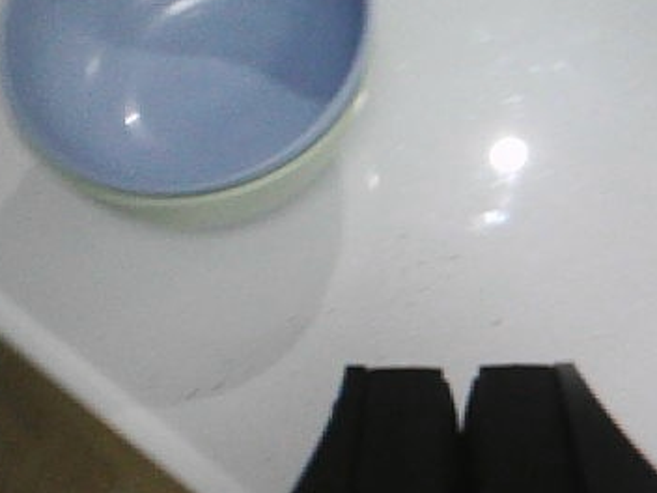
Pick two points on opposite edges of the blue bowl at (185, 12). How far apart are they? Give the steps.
Real span ≈ 13.0 cm
Edge pixels: (2, 28), (363, 28)
Span in the image = 363 - 2 = 361 px
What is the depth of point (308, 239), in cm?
37.3
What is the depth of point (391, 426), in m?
0.099
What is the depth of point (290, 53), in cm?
38.6
